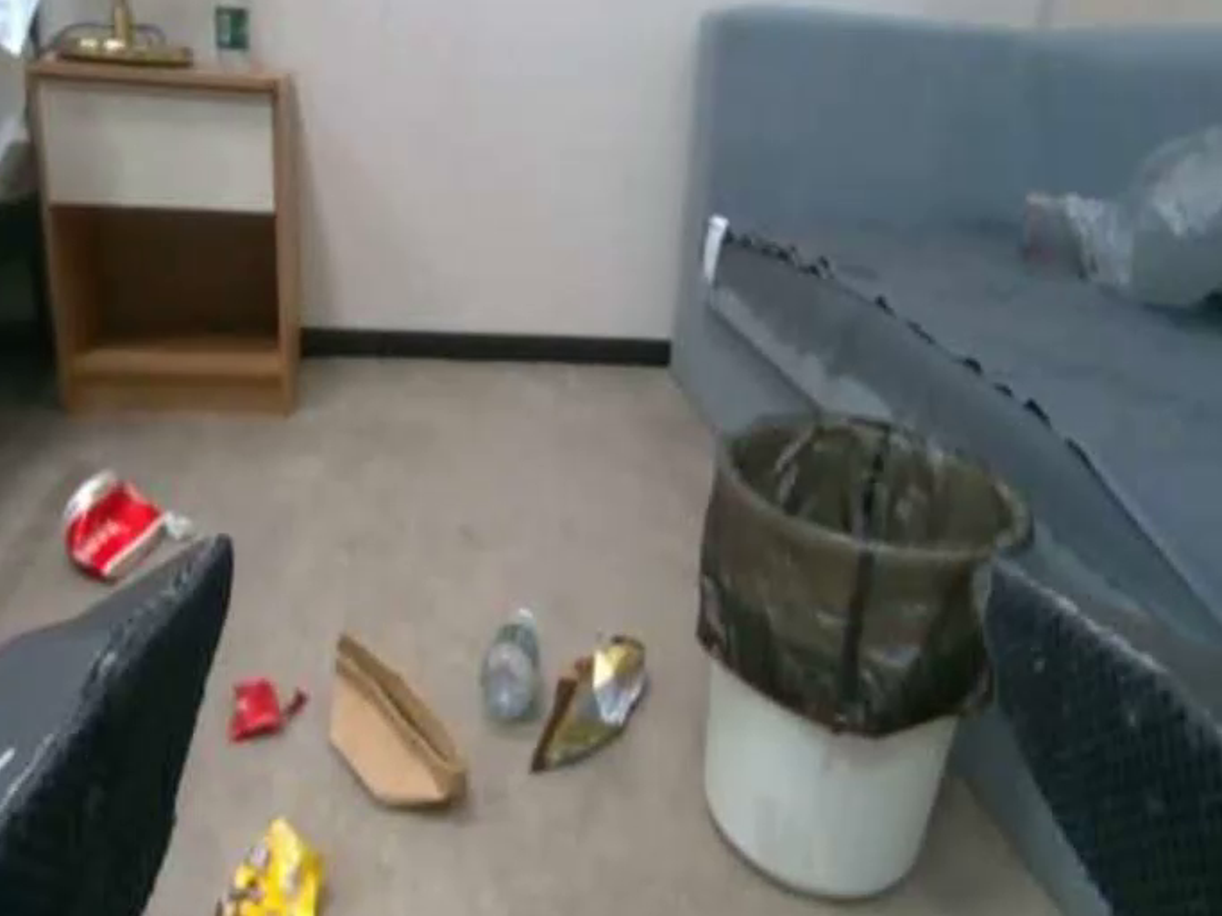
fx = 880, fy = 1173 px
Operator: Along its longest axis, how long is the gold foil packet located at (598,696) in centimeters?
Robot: 16 cm.
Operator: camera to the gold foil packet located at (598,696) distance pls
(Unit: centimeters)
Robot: 92 cm.
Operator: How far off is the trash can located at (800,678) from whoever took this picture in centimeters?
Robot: 68 cm.
